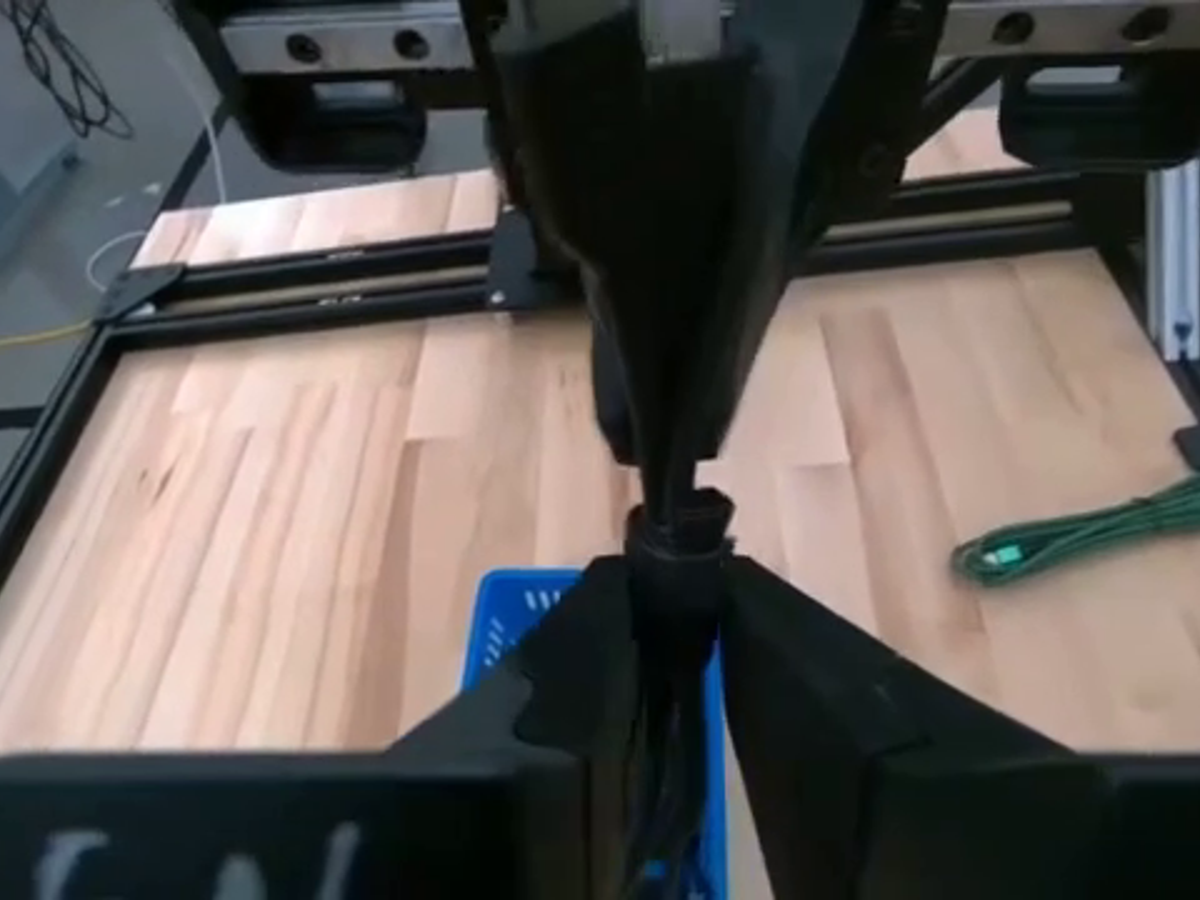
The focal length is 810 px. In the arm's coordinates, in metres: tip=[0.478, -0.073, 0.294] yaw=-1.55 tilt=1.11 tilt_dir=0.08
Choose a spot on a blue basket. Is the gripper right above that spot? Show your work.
Blue basket: pixel (518, 591)
Going straight down, the gripper lands at: (681, 599)
Gap right in the picture: about -0.084 m
Gap up in the picture: about 0.163 m
Picture right, in the arm's axes = (cos(yaw), sin(yaw)) = (cos(-1.55), sin(-1.55)) = (0.021, -1.000)
Picture up, in the arm's axes = (-sin(yaw), cos(yaw)) = (1.000, 0.021)
Move = gap right * picture right + gap up * picture up = -0.084 * (0.021, -1.000) + 0.163 * (1.000, 0.021) = (0.161, 0.087) m
Goal = tip + move = (0.478, -0.073) + (0.161, 0.087) = (0.639, 0.014) m
Distance to move = sqrt(0.161^2 + 0.087^2) = 0.183 m
Lined up (within 0.02 m)? 0.183 >= 0.02, so no
